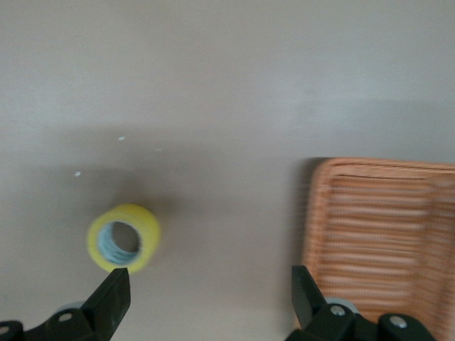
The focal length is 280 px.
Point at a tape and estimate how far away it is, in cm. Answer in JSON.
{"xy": [104, 252], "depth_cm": 44.6}
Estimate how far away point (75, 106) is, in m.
0.46
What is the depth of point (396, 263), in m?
0.48
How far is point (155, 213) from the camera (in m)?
0.48
